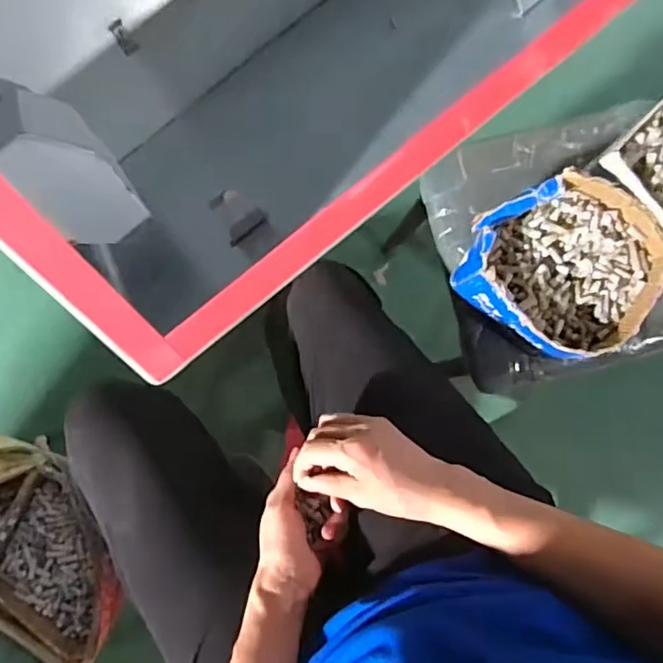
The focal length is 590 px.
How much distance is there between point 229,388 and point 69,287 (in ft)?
2.500

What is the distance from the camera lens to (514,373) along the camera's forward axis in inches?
25.16

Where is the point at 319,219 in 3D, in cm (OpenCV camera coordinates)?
(-0.5, -4.7, 24.8)

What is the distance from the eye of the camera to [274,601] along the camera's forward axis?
456 millimetres

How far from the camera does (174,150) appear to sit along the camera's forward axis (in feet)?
1.633

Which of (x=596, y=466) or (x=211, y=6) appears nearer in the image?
(x=211, y=6)

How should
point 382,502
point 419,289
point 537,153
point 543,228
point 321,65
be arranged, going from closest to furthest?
1. point 382,502
2. point 321,65
3. point 543,228
4. point 537,153
5. point 419,289

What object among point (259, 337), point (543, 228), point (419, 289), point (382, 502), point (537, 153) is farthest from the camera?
point (419, 289)

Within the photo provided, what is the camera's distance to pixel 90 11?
0.441 metres

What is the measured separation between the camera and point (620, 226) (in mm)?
556

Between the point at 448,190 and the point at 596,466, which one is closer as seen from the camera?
the point at 448,190

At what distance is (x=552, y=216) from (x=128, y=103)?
1.271 ft

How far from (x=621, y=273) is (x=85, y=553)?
611mm

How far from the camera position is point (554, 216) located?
564 mm

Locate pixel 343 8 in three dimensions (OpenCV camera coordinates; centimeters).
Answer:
(1.0, -27.1, 50.6)

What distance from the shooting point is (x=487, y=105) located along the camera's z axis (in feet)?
0.848

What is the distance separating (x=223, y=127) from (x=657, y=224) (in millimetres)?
385

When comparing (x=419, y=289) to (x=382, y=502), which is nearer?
(x=382, y=502)

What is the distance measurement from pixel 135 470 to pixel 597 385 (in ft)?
3.167

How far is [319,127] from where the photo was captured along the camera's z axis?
51.3cm

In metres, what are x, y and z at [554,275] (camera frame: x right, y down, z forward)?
(0.209, -0.052, 0.563)

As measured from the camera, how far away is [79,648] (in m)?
0.593

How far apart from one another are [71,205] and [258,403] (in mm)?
720
